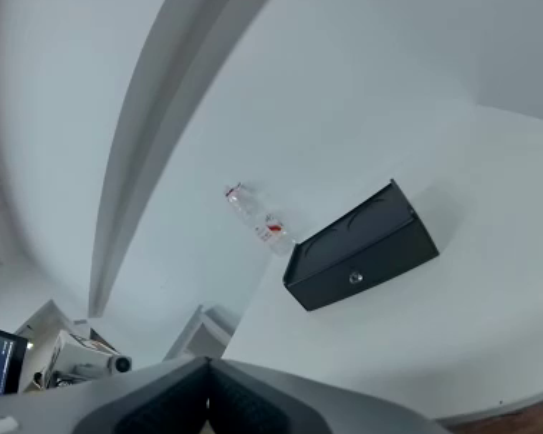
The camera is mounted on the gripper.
Estimate the camera's range to the box at <363, 247>.
Options: 16 cm | 8 cm | 32 cm | 62 cm
32 cm
distance from camera to point <264, 300>?
Options: 57 cm | 36 cm
57 cm
How far off is point <270, 327> from whoever took this picture?
Options: 44 cm | 24 cm
44 cm
I'm trying to tell which is farther from the camera, point <204, 292> or point <158, 119>.
Options: point <204, 292> | point <158, 119>
point <204, 292>
